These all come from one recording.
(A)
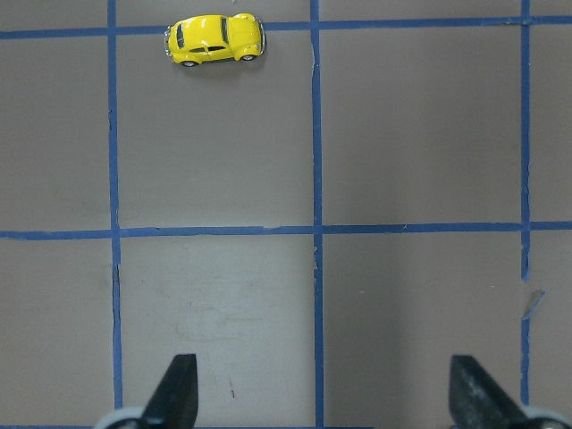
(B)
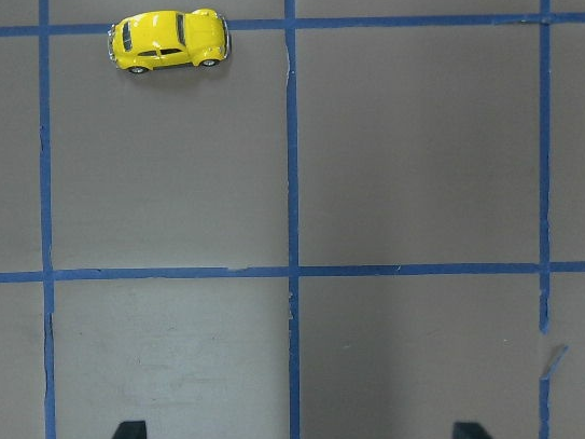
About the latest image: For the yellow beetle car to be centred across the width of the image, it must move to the right.
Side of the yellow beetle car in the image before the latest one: left.
